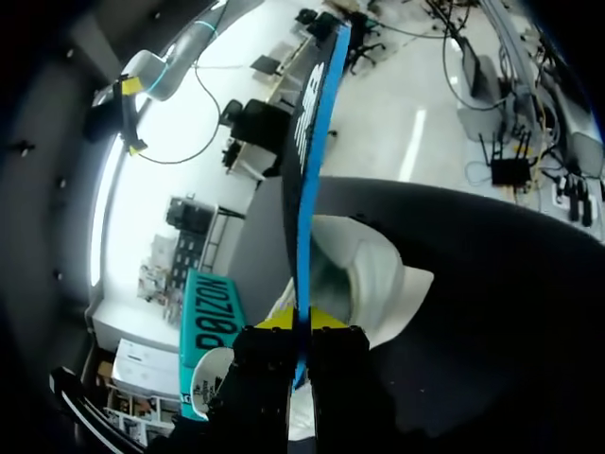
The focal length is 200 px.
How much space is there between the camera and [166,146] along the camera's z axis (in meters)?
2.081

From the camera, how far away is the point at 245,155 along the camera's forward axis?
2207 millimetres

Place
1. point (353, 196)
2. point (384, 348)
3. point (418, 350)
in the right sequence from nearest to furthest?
1. point (418, 350)
2. point (384, 348)
3. point (353, 196)

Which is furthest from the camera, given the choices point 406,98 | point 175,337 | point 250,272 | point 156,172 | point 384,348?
point 175,337

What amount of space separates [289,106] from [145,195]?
226.5 cm

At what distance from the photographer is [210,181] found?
250.6cm

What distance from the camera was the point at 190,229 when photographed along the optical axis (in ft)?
7.381

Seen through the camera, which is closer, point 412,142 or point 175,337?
point 412,142

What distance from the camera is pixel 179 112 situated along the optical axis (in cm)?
200.2

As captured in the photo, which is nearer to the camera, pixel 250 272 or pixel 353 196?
pixel 353 196

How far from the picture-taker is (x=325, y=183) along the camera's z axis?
0.345 meters

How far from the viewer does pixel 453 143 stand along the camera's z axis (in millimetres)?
797

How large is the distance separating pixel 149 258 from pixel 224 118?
7.775 ft

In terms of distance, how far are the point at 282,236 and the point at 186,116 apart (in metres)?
2.808

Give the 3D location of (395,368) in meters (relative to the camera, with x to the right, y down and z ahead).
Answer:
(0.085, 0.126, 0.140)

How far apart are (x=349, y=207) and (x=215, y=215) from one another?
2375mm

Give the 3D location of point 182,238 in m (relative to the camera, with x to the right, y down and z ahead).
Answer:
(-1.577, 0.078, 2.251)

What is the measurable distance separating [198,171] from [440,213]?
2871 millimetres

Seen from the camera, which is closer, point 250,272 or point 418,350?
point 418,350

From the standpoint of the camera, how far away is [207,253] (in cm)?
275.6

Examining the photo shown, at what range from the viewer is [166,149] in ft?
6.883

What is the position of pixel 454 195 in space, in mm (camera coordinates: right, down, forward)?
(142, -36, 148)

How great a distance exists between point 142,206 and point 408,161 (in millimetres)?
3147
